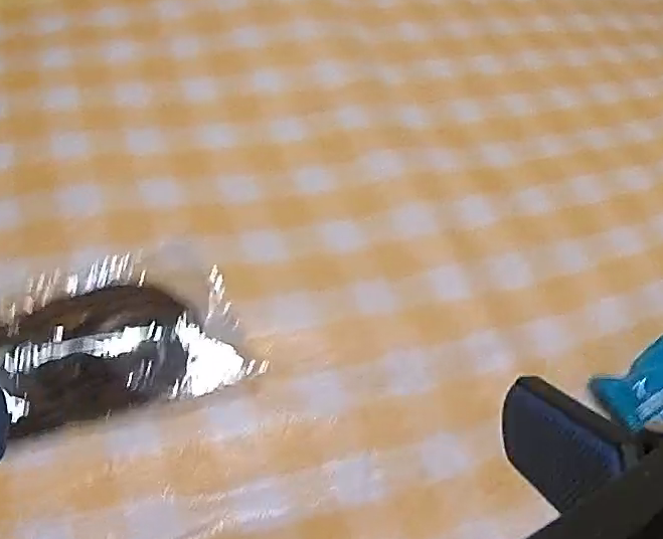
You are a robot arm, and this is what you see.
Of the spot at pixel 50,57 and the spot at pixel 481,410, which lies nearer to the camera?
the spot at pixel 481,410

whether the spot at pixel 281,486 is farther from the viewer than the spot at pixel 48,32
Return a boolean.
false

Quick one: depth of the spot at pixel 446,363 (millimetres)?
330 millimeters

Along the viewing direction, how far away is the spot at pixel 230,72 (millimetres)?
426 millimeters

Range to the spot at pixel 356,446 (millimetres)?
296 millimeters

Please give distance of the spot at pixel 50,57 from the spot at pixel 446,363. I need it in millimetres.
281 millimeters

Distance, the spot at pixel 281,486 to the spot at pixel 481,410 (millimetres)?
95 millimeters

distance from the spot at pixel 230,72 to the spot at pixel 356,446 (millimetres)?
237 millimeters

